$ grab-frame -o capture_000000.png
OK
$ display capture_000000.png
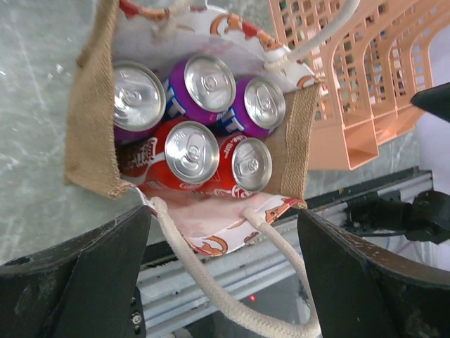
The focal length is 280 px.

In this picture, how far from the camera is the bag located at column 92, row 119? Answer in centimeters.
19.5
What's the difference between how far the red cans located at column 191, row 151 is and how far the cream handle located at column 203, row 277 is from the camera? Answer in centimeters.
6.9
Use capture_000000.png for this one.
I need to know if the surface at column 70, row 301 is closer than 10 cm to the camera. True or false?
true
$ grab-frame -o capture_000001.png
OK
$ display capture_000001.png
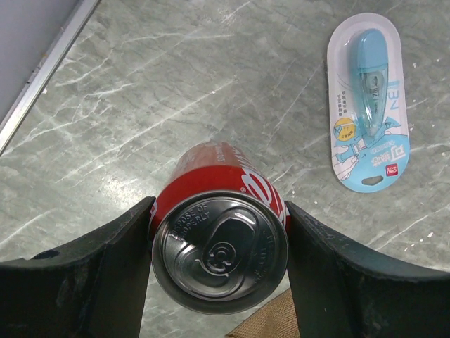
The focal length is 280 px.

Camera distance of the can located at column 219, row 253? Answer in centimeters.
10.5
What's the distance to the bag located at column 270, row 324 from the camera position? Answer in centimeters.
28.1
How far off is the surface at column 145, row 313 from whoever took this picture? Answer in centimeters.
30.3
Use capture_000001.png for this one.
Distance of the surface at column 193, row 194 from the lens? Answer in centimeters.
10.5
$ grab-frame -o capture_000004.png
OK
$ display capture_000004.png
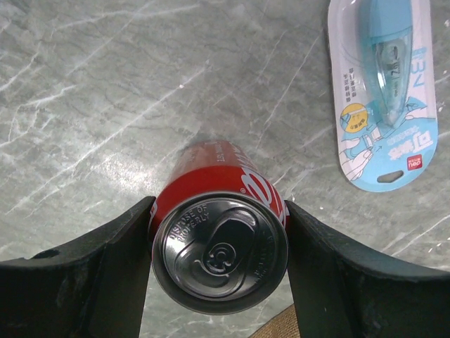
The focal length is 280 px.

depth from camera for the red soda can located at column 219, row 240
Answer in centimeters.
10.2
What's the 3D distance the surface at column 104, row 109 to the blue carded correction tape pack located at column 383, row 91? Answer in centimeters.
20.3
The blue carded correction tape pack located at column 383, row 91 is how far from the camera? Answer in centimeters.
19.8
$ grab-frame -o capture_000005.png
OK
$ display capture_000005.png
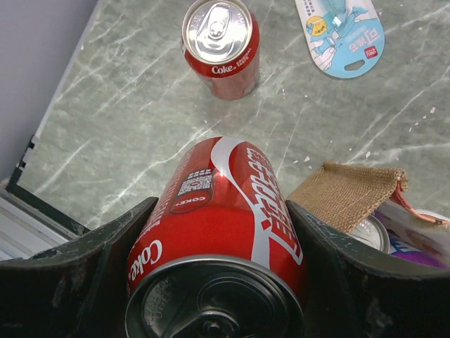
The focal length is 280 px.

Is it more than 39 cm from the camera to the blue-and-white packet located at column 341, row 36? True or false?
false
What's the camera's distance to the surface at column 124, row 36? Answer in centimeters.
33.6
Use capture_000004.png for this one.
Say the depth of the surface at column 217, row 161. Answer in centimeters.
12.7
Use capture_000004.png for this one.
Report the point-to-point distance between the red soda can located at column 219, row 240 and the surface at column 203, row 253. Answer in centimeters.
0.8
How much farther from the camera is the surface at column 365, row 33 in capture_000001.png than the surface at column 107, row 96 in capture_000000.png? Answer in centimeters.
6.5
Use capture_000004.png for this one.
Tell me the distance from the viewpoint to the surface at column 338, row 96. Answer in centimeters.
20.4
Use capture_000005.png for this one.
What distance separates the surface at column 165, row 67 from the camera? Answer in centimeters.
33.1
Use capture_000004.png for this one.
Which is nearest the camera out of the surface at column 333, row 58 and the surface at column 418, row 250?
surface at column 333, row 58
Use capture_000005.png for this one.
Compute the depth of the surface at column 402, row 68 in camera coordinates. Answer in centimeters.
30.0
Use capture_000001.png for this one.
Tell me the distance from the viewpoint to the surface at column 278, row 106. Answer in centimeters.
26.2
